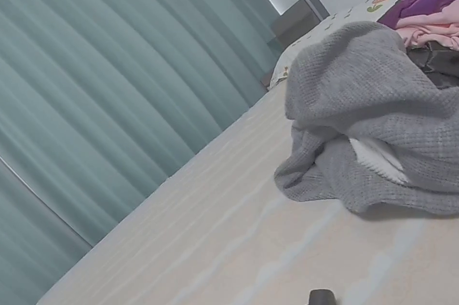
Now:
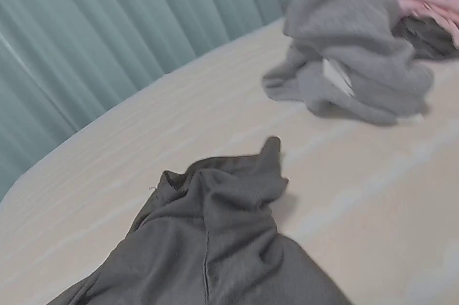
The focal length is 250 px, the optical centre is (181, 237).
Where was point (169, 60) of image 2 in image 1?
[168, 160]
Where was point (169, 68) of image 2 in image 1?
[170, 170]
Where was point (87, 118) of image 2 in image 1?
[101, 232]
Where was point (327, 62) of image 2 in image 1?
[357, 143]
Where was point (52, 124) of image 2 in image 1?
[66, 242]
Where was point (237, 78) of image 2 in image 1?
[242, 175]
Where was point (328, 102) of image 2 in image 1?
[382, 203]
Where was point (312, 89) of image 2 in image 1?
[351, 186]
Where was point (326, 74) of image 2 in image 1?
[363, 161]
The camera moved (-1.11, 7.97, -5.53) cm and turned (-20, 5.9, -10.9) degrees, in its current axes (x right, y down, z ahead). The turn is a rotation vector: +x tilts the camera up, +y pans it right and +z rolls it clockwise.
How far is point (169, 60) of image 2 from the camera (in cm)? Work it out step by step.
In image 1: (168, 160)
Lens distortion: too large to triangulate
Estimated depth ≈ 114.2 cm
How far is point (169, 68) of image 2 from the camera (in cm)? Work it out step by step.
In image 1: (170, 170)
Lens distortion: too large to triangulate
Estimated depth ≈ 117.1 cm
